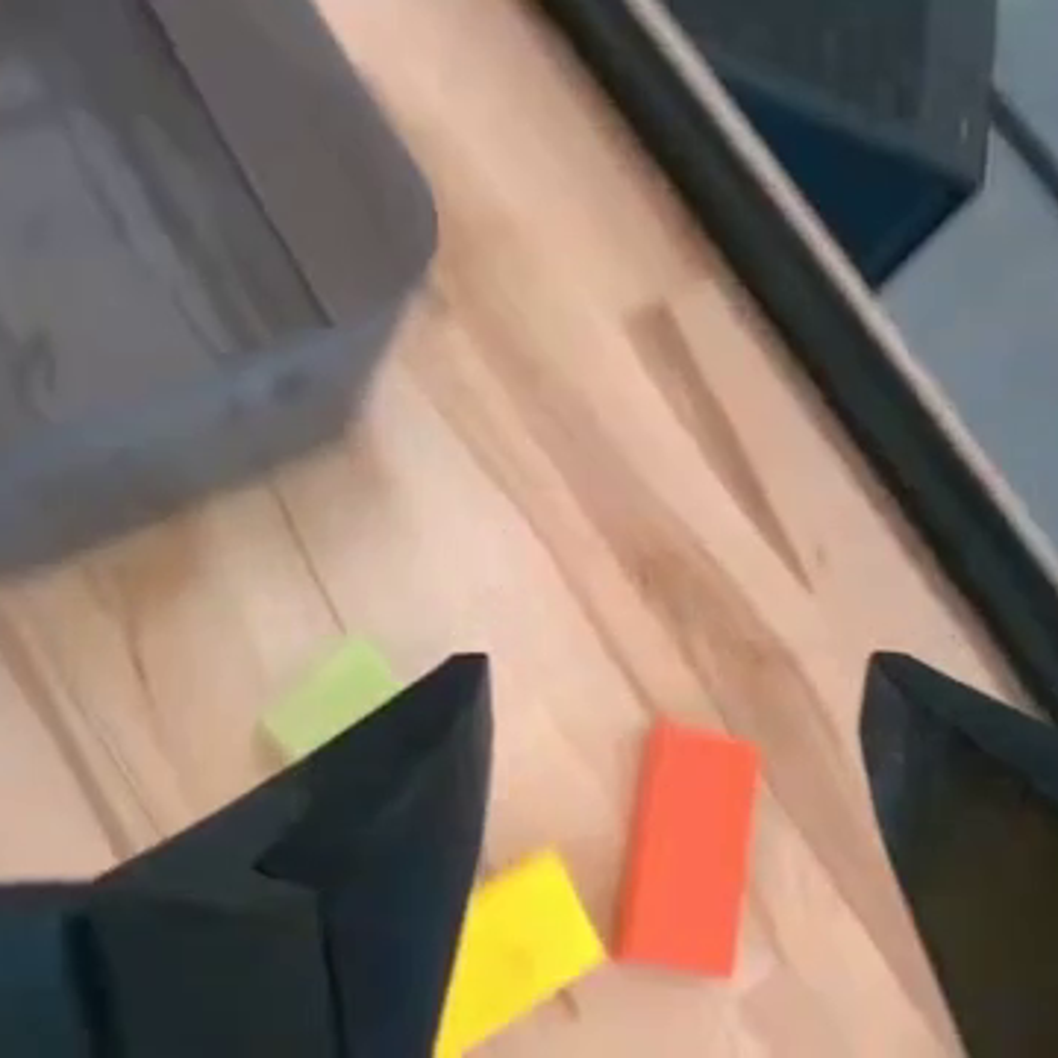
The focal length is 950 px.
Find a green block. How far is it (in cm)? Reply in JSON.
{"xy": [330, 700], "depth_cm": 23.9}
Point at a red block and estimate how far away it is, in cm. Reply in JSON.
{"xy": [680, 844], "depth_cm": 24.6}
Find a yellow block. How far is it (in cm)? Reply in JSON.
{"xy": [521, 941], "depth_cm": 22.8}
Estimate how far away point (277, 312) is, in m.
0.28
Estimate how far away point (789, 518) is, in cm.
30.1
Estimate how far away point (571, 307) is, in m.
0.30
